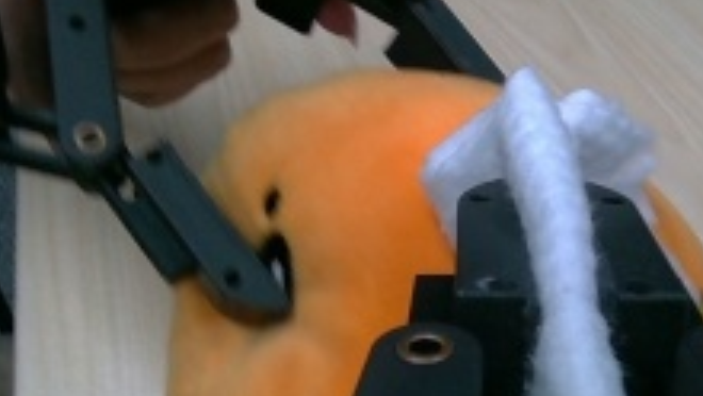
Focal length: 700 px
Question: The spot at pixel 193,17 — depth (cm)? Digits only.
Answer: 20

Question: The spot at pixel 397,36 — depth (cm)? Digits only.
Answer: 17

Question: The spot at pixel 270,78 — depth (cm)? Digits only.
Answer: 32

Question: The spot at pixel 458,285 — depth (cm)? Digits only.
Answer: 8

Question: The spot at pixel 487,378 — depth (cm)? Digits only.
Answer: 8

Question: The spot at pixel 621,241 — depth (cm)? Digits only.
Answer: 8

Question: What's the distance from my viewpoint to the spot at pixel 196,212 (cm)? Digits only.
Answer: 13

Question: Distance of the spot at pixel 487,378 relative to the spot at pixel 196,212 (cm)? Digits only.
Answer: 7

